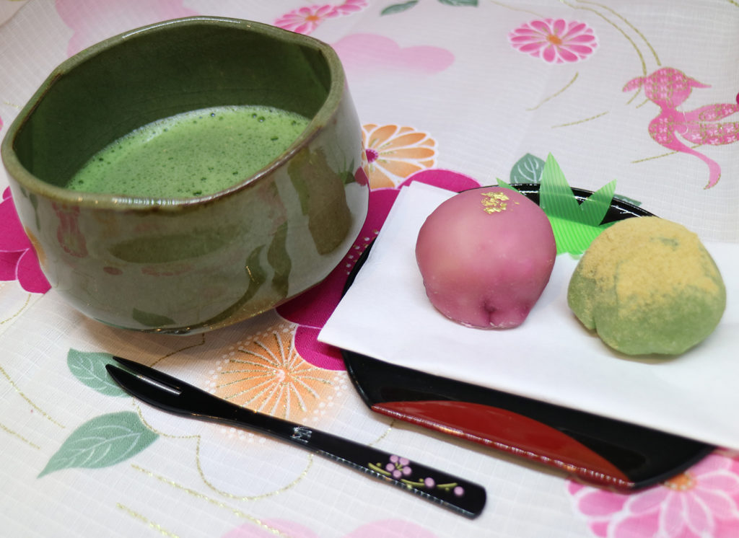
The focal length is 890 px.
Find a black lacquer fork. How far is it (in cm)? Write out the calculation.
Location: (301, 436)
Edges: (105, 365), (484, 504)
Span in pixels = √((484 - 105)² + (504 - 365)²) = 404 px
Real span ≈ 13.0 cm
Depth = focal length × real span / span in pixels = 890 × 13.0 / 404 = 28.6 cm
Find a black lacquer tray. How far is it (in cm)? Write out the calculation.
Location: (527, 415)
Edges: (341, 353), (699, 459)
Span in pixels = √((699 - 341)² + (459 - 353)²) = 373 px
Real span ≈ 11.5 cm
Depth = focal length × real span / span in pixels = 890 × 11.5 / 373 = 27.4 cm
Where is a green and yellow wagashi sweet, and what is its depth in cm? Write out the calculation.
Location: (647, 288)
Edges: (574, 273), (724, 303)
Span in pixels = √((724 - 574)² + (303 - 273)²) = 153 px
Real span ≈ 4.8 cm
Depth = focal length × real span / span in pixels = 890 × 4.8 / 153 = 27.9 cm
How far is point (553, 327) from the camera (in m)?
0.301
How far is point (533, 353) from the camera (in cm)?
29.1
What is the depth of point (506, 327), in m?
0.302
